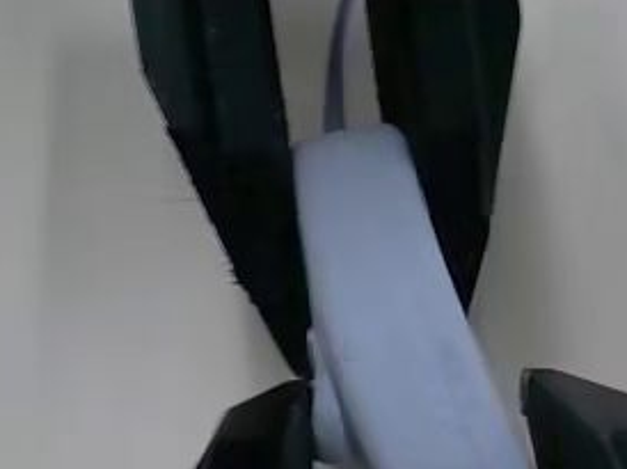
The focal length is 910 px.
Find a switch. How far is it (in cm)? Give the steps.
Location: (413, 383)
Edges: (316, 427), (483, 358)
Span in pixels = sqrt((483 - 316)**2 + (427 - 358)**2) = 181 px
True span ~ 1.8 cm
Depth = focal length * true span / span in pixels = 910 * 1.8 / 181 = 9.0 cm
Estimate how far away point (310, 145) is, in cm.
10.2
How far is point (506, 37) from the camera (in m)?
0.101
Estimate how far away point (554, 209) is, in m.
0.175
